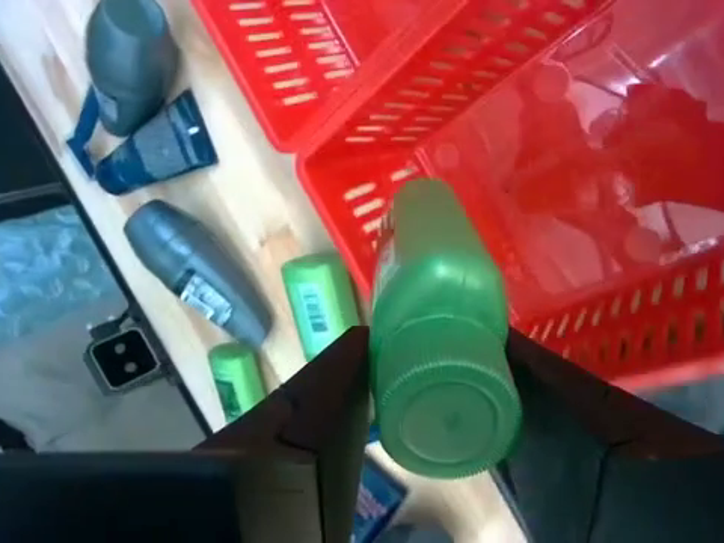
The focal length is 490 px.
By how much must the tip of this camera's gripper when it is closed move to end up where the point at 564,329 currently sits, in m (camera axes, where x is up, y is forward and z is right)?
(-0.003, 0.070, 0.058)

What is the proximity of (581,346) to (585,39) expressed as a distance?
10.1 cm

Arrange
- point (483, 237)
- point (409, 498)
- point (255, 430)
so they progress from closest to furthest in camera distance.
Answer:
point (255, 430), point (483, 237), point (409, 498)

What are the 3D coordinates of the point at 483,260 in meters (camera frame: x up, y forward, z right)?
(0.002, 0.091, 0.023)

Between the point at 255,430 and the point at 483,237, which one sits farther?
the point at 483,237

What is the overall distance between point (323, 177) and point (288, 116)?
27 mm

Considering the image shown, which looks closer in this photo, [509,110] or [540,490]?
[540,490]

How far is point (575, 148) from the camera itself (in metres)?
0.170

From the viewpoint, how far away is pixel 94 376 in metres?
0.416

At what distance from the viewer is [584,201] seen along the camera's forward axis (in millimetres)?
173

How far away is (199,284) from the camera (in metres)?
0.307

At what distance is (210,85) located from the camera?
0.944 ft

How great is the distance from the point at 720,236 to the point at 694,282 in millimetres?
18

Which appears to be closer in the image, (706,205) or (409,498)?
(706,205)

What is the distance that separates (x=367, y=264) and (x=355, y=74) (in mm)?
64

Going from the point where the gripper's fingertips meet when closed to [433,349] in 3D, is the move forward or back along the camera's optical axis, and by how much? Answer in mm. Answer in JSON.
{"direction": "back", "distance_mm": 32}

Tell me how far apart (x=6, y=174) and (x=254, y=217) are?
8.020 feet

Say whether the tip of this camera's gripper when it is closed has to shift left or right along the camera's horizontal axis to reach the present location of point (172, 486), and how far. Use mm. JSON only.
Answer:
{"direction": "left", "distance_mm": 31}

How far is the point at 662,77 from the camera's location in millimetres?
146

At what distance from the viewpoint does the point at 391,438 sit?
7.8 cm

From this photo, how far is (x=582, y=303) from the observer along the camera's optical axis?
0.184m

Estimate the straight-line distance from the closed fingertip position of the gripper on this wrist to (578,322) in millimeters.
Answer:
93

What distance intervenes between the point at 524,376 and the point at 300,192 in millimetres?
201

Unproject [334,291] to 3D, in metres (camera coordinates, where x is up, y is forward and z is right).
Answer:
(-0.010, 0.250, -0.014)

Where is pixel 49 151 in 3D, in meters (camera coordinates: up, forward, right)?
(0.110, 0.465, -0.286)

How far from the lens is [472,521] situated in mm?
269

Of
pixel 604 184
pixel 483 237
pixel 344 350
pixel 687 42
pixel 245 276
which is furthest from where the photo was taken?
pixel 245 276
